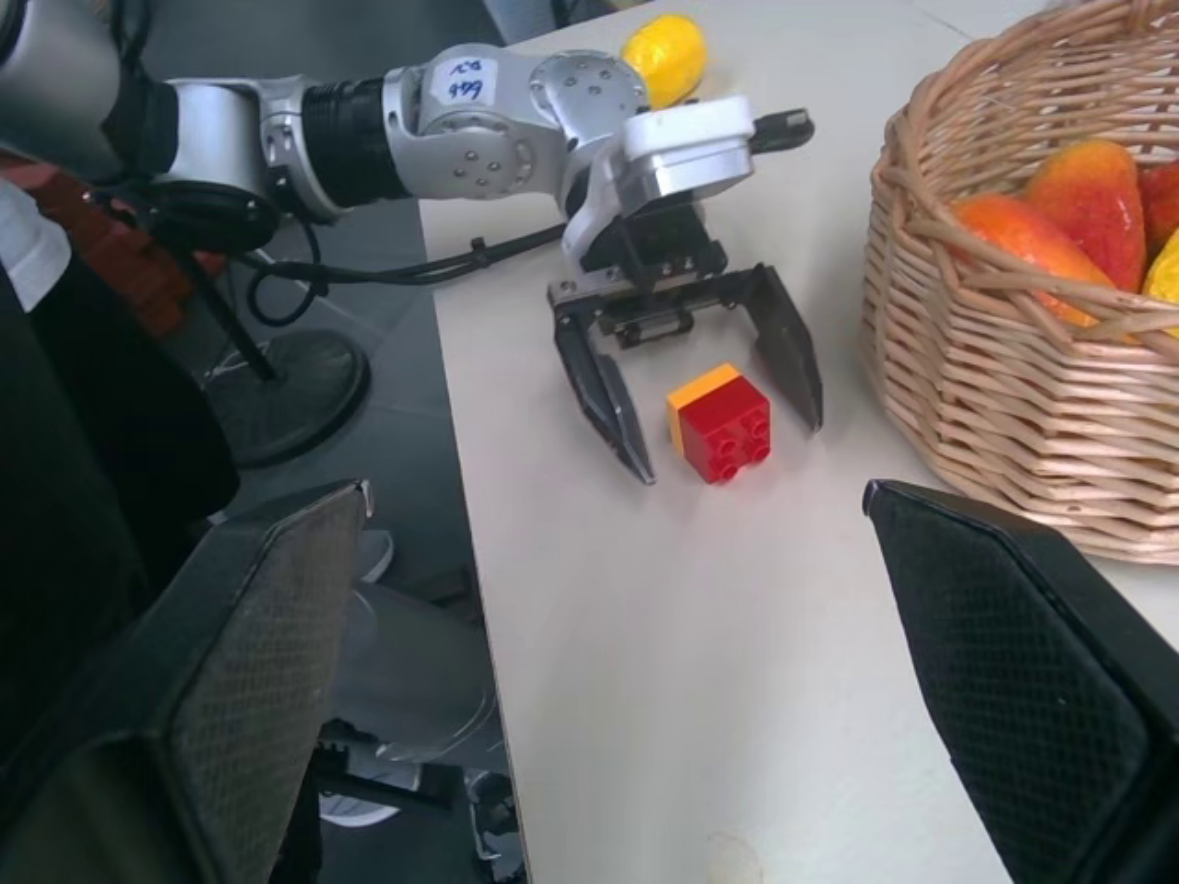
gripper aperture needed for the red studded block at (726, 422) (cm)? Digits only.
3.9
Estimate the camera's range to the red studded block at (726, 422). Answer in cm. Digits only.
27.3
